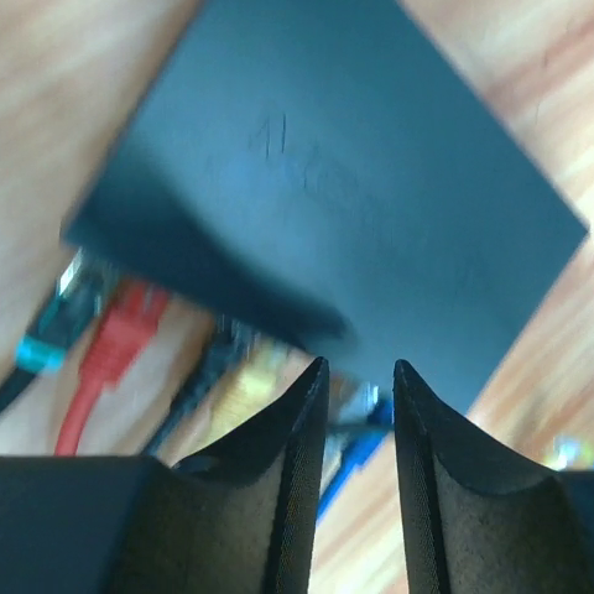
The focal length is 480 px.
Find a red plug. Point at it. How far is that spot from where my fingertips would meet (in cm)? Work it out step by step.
Where the fingertips would meet: pixel (359, 367), depth ~ 14.9 cm
Red plug: pixel (128, 327), depth ~ 13.2 cm
Forward = object depth - fingertip depth = 13.2 - 14.9 = -1.7 cm
Right of the fingertips ~ -6.4 cm
Down from the fingertips ~ -1.3 cm
Total distance = sqrt(forward**2 + right**2 + down**2) = sqrt((-1.7)**2 + (-6.4)**2 + (-1.3)**2) = 6.7 cm
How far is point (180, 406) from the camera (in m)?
0.153
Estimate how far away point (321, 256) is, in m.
0.143
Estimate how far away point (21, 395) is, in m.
0.129
